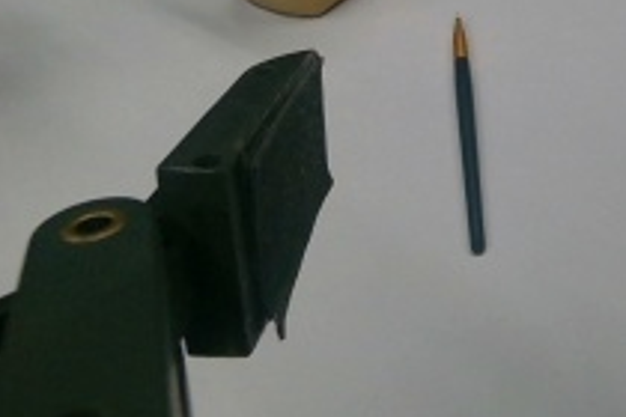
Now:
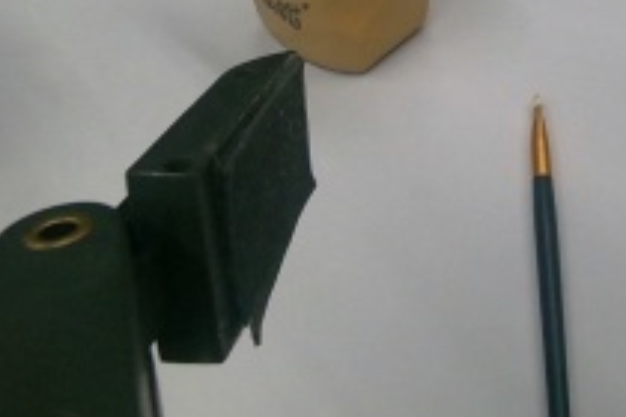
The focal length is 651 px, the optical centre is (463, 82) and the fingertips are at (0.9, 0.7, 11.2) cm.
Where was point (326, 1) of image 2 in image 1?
out of view
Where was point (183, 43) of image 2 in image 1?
[171, 10]
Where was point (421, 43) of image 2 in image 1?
out of view
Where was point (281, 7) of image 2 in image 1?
out of view
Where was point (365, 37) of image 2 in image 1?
out of view
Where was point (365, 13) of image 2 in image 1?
out of view
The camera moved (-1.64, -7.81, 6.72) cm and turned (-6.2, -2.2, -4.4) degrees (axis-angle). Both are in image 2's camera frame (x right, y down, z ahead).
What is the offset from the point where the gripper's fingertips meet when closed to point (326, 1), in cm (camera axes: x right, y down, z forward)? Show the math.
Match in image 1: out of view, so can't triangulate
Estimated depth: about 26.4 cm
Right of the camera = (x - centre x) * depth / focal length = (326 - 463) * 26.4 / 651 = -5.6 cm
Down from the camera = (y - centre y) * depth / focal length = (1 - 82) * 26.4 / 651 = -3.3 cm
From the fingertips = (right, down, depth) - fingertips = (-5.6, -3.3, 26.4) - (0.9, 0.7, 11.2) = (-6.5, -4.0, 15.2) cm
Between the fingers? no
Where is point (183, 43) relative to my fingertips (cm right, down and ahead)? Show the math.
Match in image 1: (171, 10)
Lens distortion: small
Corrected for the turn = (171, 10) rotated by (6.2, 2.2, 4.4) degrees = (204, -82)
Shift in y = -82 - 43 = -125 px
Pixels from centre = -82 - 82 = -164 px
Depth = (focal length * move down - pixels from centre * move ahead) / shift = (651 * (-7.81) - (-164) * 6.72) / (-125) = (-5084.31 - (-1102.08)) / (-125) = -3982.23 / (-125) = 31.9 cm
Right of the camera = (x - centre x) * depth / focal length = (183 - 463) * 31.9 / 651 = -13.7 cm
Down from the camera = (y - centre y) * depth / focal length = (43 - 82) * 31.9 / 651 = -1.9 cm
From the fingertips = (right, down, depth) - fingertips = (-13.7, -1.9, 31.9) - (0.9, 0.7, 11.2) = (-14.6, -2.6, 20.7) cm
Between the fingers? no
